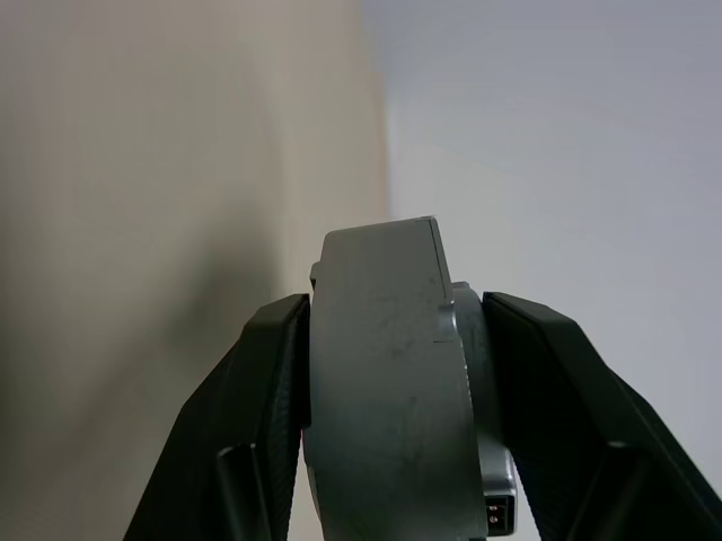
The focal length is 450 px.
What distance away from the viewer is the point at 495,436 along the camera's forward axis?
0.255 feet

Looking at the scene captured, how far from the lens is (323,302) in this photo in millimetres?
88

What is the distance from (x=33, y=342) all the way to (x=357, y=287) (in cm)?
5.7

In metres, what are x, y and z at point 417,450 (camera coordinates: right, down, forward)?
(0.009, 0.027, 0.070)

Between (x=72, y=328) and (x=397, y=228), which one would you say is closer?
(x=72, y=328)

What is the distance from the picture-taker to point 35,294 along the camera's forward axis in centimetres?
7.4

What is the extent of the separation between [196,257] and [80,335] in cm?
4.2

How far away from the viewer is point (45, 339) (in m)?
0.075

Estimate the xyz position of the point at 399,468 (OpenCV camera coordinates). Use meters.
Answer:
(0.006, 0.030, 0.070)

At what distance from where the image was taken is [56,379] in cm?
7.6

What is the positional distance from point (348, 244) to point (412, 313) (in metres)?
0.028

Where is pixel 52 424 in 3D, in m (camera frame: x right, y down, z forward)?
(-0.051, 0.025, 0.074)

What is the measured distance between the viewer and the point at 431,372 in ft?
0.241

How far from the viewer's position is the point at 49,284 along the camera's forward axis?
77 mm

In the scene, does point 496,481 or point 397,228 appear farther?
point 397,228

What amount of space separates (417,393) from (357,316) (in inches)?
0.75

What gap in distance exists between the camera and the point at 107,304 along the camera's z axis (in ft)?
0.287

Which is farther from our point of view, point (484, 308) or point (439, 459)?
point (484, 308)

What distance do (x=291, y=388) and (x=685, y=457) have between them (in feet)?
0.192

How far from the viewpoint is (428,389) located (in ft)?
0.237
